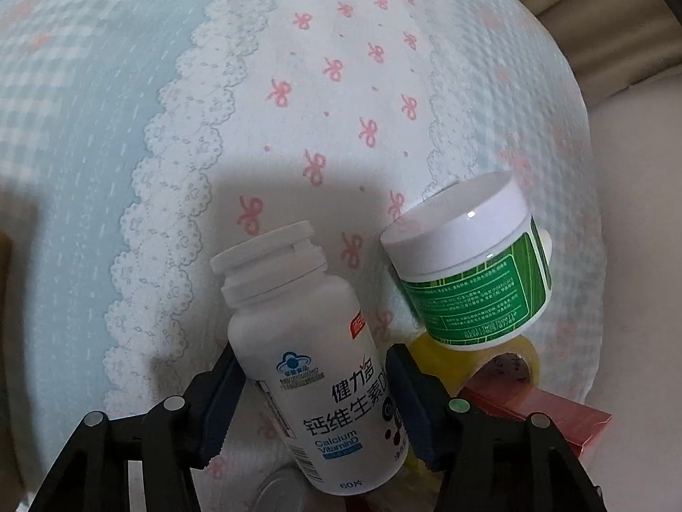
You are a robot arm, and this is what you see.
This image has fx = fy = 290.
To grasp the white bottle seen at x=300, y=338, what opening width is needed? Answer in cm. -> 4.0
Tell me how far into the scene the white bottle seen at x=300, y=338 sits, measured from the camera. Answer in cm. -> 8.0
